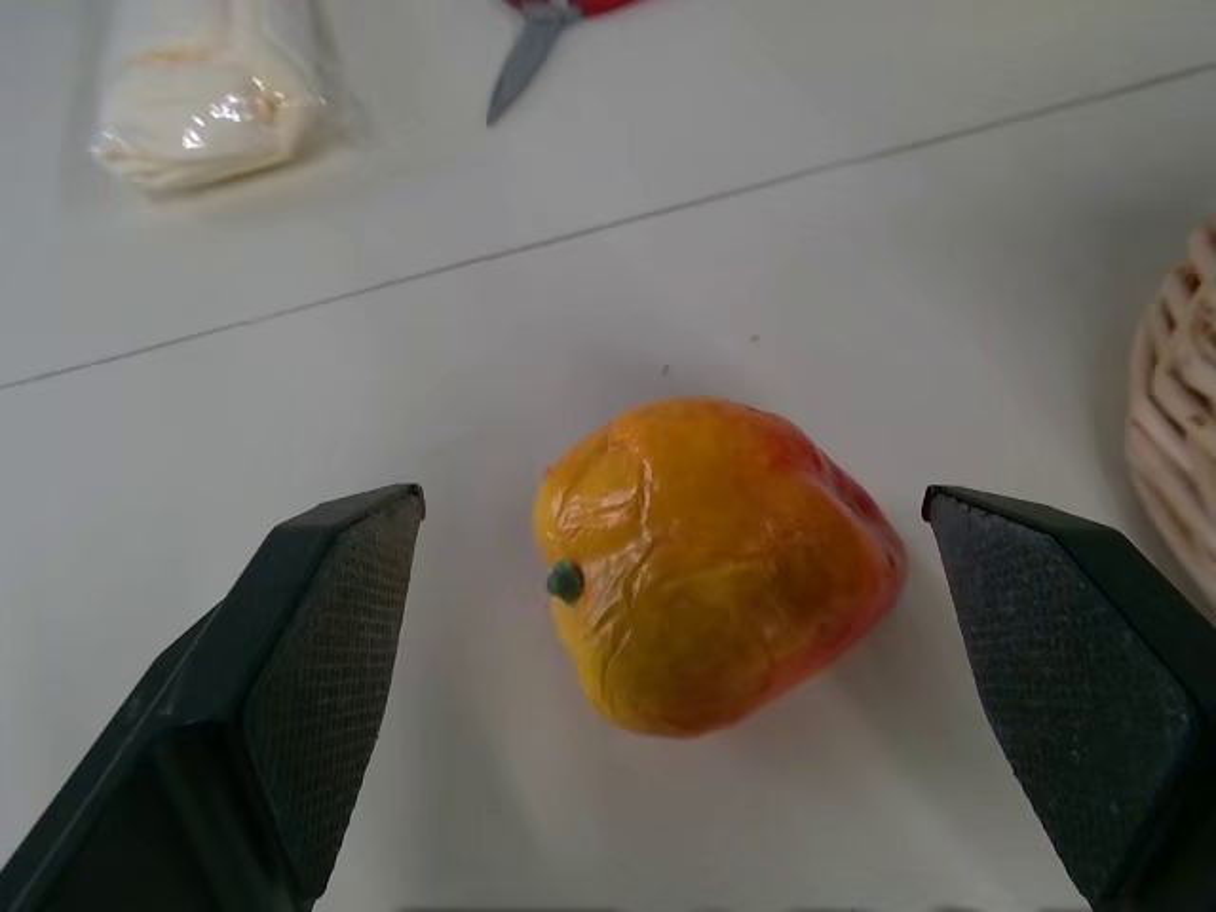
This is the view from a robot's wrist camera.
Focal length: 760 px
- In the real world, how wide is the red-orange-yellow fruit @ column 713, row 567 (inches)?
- 2in
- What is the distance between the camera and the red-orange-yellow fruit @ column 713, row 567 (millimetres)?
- 114mm
